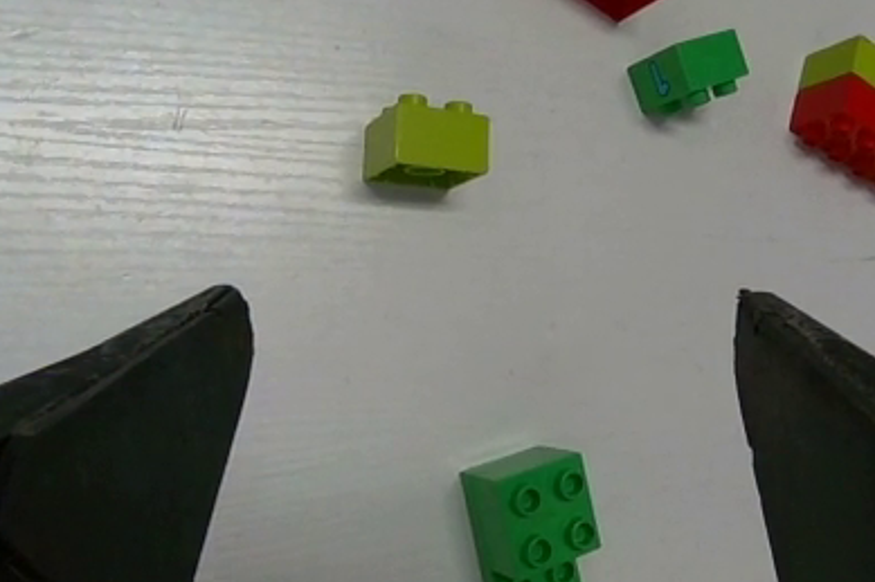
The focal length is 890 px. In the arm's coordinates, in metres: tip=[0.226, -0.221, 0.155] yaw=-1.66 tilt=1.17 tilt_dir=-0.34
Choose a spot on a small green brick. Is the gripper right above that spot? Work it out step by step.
Small green brick: pixel (419, 144)
Going straight down, the gripper lands at: (267, 352)
Error right in the picture: about 0.034 m
Error up in the picture: about 0.063 m
Picture right, in the arm's axes = (cos(yaw), sin(yaw)) = (cos(-1.66), sin(-1.66)) = (-0.089, -0.996)
Picture up, in the arm's axes = (-sin(yaw), cos(yaw)) = (0.996, -0.089)
Move = error right * picture right + error up * picture up = 0.034 * (-0.089, -0.996) + 0.063 * (0.996, -0.089) = (0.060, -0.039) m
New position = tip + move = (0.226, -0.221) + (0.060, -0.039) = (0.286, -0.260) m
Length of the move = sqrt(0.060^2 + (-0.039)^2) = 0.072 m
Lined up (within 0.02 m)? 0.072 >= 0.02, so no
